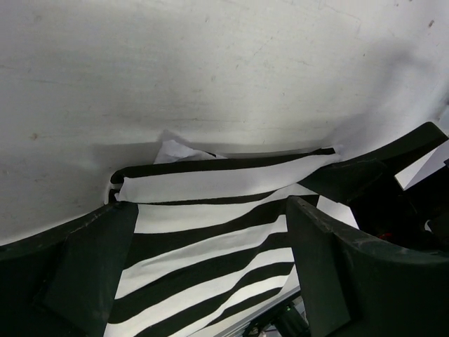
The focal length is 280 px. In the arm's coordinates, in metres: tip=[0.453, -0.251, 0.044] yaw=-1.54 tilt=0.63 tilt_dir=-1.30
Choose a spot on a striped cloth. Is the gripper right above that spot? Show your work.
Striped cloth: pixel (209, 256)
Going straight down, the gripper lands at: (197, 188)
Gap right in the picture ≈ 0.006 m
Gap up in the picture ≈ -0.081 m
Picture right, in the arm's axes = (cos(yaw), sin(yaw)) = (cos(-1.54), sin(-1.54)) = (0.031, -1.000)
Picture up, in the arm's axes = (-sin(yaw), cos(yaw)) = (1.000, 0.031)
Move = gap right × picture right + gap up × picture up = 0.006 × (0.031, -1.000) + (-0.081) × (1.000, 0.031) = (-0.081, -0.009) m
New position = tip + move = (0.453, -0.251) + (-0.081, -0.009) = (0.372, -0.260) m
Distance to move = √((-0.081)² + (-0.009)²) = 0.081 m
Lined up (within 0.02 m)? 0.081 ≥ 0.02, so no
